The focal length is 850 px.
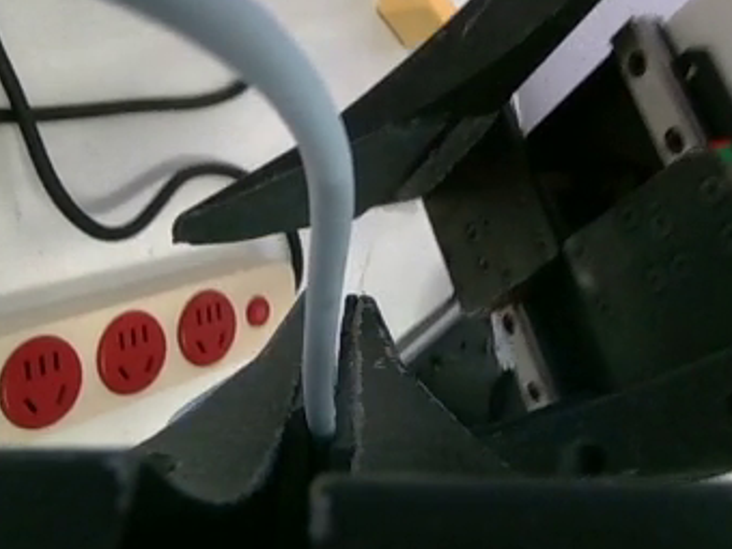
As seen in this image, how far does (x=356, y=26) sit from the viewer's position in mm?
538

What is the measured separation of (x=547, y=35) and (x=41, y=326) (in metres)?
0.242

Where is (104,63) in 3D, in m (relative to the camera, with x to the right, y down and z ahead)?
(-0.121, -0.098, 0.385)

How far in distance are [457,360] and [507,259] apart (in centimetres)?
39.8

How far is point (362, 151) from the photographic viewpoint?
0.203 m

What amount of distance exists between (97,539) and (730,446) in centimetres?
14.3

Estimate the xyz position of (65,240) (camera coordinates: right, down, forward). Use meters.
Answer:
(-0.133, -0.016, 0.376)

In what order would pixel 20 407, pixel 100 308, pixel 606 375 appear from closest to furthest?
pixel 606 375 < pixel 20 407 < pixel 100 308

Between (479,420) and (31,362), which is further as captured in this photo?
(479,420)

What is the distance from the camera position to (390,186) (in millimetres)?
230

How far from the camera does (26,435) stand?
335mm

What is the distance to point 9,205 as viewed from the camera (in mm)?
352

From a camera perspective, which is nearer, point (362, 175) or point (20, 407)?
point (362, 175)

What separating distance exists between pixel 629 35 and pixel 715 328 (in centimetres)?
6.7

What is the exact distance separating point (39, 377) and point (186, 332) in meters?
0.077

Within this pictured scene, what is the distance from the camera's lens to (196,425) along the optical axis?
0.088 m

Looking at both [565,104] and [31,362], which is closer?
[565,104]

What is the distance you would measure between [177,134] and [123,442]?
153mm

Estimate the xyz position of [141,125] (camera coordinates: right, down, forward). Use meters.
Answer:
(-0.109, -0.072, 0.405)

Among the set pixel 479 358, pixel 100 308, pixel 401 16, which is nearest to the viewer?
pixel 100 308

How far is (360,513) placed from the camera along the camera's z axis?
3.3 centimetres

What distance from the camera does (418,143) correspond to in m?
0.210

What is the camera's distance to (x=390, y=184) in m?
0.228
